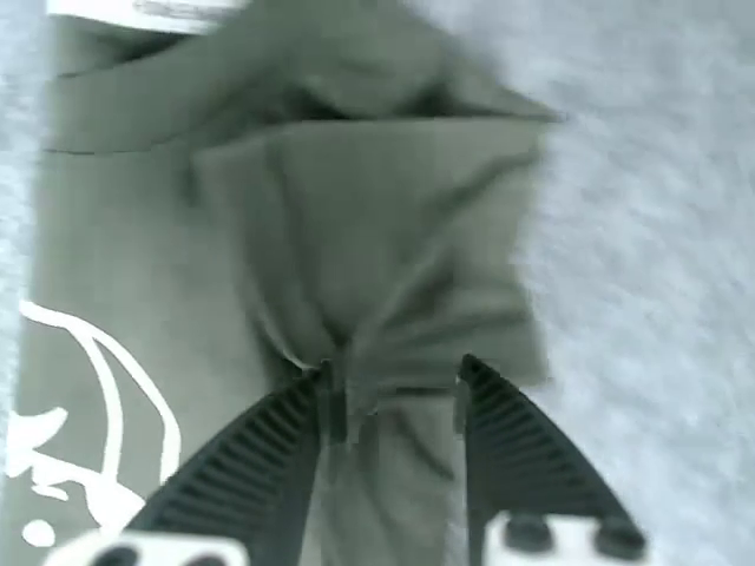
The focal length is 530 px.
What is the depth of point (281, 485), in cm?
9.3
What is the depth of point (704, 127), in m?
0.150
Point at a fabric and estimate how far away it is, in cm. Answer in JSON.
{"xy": [281, 191], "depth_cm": 14.2}
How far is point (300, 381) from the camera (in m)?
0.120
